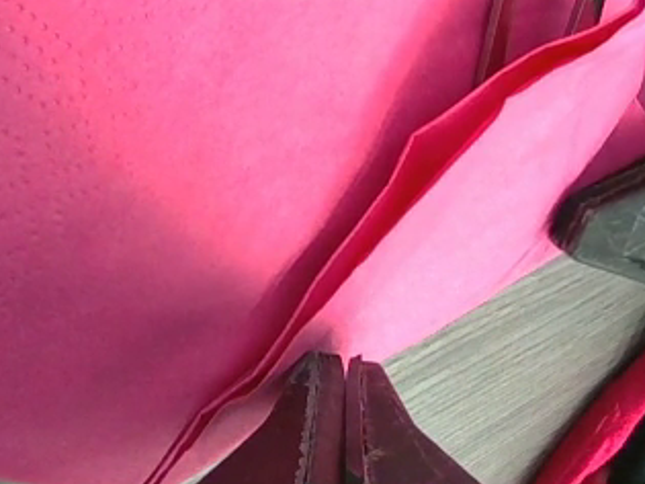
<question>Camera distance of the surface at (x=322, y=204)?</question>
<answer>13.2 cm</answer>
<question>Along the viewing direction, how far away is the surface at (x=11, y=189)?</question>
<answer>9.4 cm</answer>
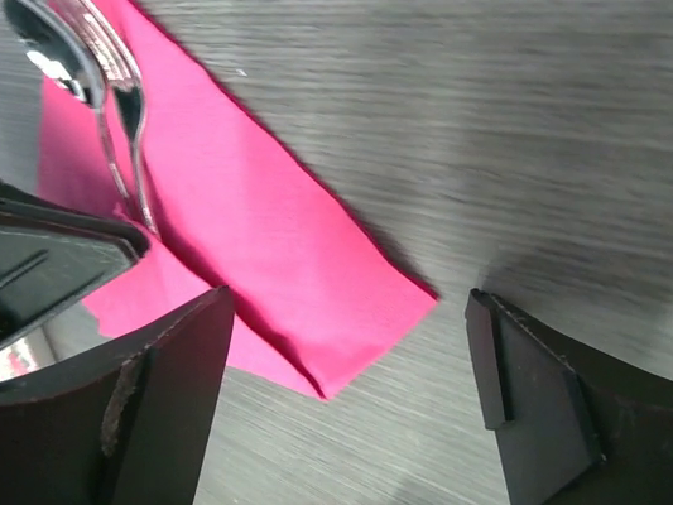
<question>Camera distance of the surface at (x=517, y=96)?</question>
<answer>12.0 cm</answer>
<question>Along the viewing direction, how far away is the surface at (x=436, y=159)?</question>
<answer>14.0 cm</answer>
